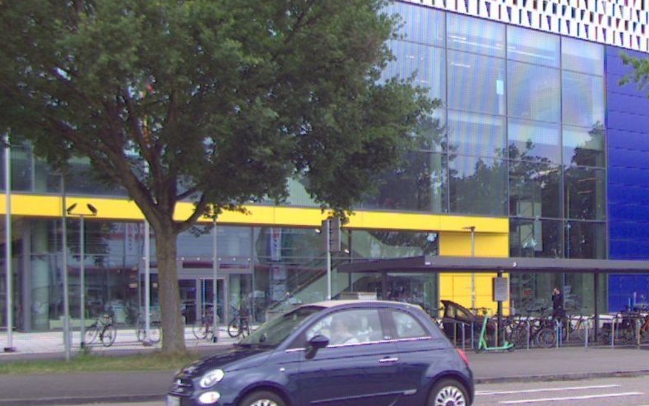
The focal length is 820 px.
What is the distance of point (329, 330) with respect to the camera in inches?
388

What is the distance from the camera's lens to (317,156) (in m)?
18.1

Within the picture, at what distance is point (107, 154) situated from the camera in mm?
18429

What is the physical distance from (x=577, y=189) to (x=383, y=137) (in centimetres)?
4381

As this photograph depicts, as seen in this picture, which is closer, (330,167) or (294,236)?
(330,167)

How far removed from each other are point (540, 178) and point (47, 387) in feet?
165

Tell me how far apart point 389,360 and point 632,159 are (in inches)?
1704

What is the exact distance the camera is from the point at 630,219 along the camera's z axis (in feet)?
157

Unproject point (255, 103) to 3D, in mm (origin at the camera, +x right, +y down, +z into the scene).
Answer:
(-1247, -1749, 15491)

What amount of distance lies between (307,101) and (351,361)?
8343mm

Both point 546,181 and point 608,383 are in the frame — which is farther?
point 546,181

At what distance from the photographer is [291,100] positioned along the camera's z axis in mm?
16335

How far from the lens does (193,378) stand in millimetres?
8393

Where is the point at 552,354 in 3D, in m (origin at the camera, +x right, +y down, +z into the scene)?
(5.76, 3.63, 19.95)

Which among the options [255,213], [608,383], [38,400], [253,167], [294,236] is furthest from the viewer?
[294,236]

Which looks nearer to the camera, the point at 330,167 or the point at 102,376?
the point at 102,376

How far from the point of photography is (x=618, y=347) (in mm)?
22100

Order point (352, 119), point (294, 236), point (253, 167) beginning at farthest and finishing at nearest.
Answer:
1. point (294, 236)
2. point (352, 119)
3. point (253, 167)

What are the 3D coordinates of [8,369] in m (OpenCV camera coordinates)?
(-5.74, 2.95, 15.25)

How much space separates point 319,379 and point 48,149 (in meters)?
16.2

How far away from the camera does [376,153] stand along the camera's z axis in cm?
2019

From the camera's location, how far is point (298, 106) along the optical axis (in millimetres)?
16682

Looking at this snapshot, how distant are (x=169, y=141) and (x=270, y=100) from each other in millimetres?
2338
